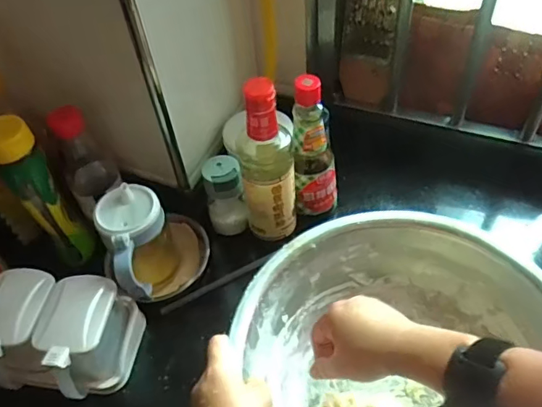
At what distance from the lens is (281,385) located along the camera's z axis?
544 millimetres

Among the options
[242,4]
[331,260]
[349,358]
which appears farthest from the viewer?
[242,4]

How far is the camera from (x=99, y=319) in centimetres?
52.7

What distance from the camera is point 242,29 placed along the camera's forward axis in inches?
27.41

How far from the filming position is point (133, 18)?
490 millimetres

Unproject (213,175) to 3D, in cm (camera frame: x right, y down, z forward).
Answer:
(-7.2, -3.5, 62.5)

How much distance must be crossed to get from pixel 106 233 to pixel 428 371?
14.35 inches

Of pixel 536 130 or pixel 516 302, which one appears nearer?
pixel 516 302

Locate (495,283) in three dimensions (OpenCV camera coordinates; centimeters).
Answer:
(25.1, 8.9, 55.0)

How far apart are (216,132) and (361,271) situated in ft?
0.90

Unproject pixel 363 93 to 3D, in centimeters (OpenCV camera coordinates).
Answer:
(14.6, -17.2, 77.2)

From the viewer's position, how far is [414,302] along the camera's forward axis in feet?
1.99

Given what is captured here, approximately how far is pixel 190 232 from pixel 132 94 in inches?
7.99

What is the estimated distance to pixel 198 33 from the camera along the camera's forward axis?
2.055 ft

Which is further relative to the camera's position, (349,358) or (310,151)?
(310,151)

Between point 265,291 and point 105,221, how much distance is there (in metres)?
0.20

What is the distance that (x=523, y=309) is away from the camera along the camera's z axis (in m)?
0.53

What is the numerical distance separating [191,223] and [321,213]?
18.2 cm

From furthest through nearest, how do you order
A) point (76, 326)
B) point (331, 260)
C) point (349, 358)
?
point (331, 260)
point (76, 326)
point (349, 358)

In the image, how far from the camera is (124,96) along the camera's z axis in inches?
25.98

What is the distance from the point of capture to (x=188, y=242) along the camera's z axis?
0.68m

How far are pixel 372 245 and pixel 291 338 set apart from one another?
145mm
